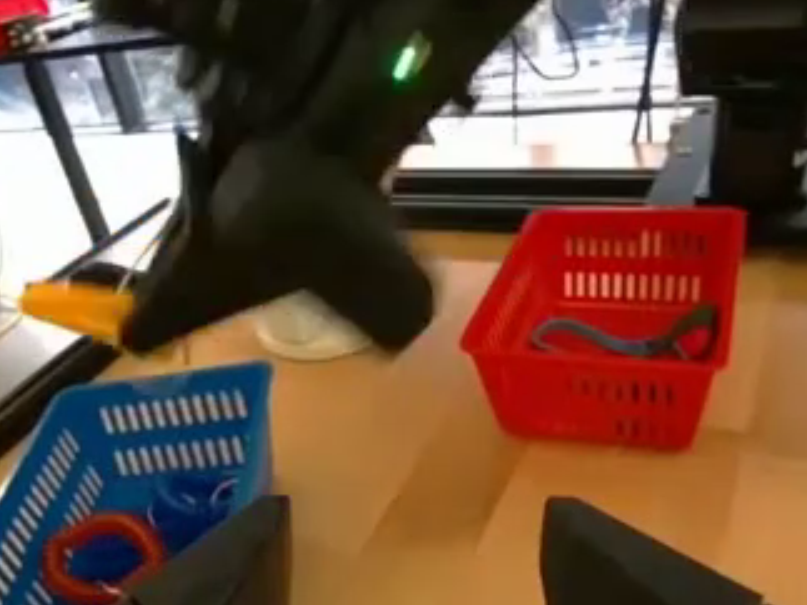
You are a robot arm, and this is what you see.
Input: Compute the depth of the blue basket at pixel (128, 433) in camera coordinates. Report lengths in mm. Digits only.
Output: 411
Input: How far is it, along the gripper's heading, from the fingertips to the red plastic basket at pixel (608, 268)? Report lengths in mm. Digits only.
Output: 367
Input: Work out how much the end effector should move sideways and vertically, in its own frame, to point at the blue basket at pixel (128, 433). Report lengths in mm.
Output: 118 to the left, 104 down
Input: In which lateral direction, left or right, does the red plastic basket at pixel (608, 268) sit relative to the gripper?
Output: right
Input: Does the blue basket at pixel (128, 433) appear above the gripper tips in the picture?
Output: yes
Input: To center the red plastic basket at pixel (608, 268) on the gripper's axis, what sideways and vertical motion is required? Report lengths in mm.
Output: 143 to the right, 36 down
